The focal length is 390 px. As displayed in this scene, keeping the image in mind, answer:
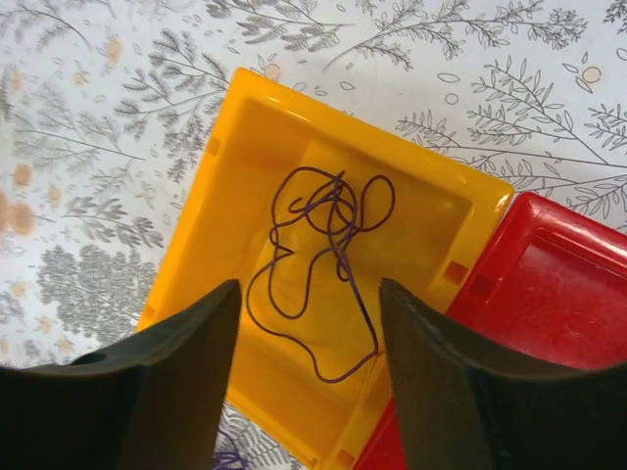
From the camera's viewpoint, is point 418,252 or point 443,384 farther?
point 418,252

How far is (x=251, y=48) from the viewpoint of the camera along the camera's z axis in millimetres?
243

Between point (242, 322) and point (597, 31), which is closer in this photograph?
point (597, 31)

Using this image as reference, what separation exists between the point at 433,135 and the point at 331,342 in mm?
133

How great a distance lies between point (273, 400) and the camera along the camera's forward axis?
0.218 m

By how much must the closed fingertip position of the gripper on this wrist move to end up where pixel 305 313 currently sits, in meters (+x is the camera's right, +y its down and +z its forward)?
(-0.004, 0.027, 0.091)

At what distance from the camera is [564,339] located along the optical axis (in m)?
0.189

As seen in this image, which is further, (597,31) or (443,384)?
(597,31)

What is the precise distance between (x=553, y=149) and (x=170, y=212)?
0.239m

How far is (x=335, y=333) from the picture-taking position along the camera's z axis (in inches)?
9.20

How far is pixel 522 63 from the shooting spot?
188mm

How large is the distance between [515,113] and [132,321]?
0.295 m

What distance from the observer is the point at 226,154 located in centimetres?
17.1

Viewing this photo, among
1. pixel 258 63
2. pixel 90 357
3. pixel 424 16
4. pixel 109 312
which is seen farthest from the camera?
pixel 109 312

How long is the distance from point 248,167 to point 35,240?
0.263 m

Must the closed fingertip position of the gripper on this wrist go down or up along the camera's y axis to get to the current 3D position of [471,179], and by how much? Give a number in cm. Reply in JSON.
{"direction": "up", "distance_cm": 3.9}

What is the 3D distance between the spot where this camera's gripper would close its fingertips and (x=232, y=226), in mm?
75

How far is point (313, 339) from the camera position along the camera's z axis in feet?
0.786

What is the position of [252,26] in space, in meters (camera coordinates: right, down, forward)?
(-0.039, -0.134, 0.242)

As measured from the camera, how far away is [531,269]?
19.2cm

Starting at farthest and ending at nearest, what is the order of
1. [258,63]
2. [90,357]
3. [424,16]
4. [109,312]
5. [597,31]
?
[109,312]
[258,63]
[424,16]
[597,31]
[90,357]

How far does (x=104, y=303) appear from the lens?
310mm

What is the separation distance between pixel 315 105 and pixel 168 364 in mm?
109

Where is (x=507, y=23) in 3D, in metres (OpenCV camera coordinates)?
(0.097, -0.107, 0.189)

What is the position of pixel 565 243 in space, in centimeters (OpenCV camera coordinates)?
(8.1, 0.1, 12.3)

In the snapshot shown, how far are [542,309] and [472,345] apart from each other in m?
0.134

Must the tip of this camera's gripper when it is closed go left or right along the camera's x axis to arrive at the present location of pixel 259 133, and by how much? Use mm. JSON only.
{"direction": "left", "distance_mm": 24}
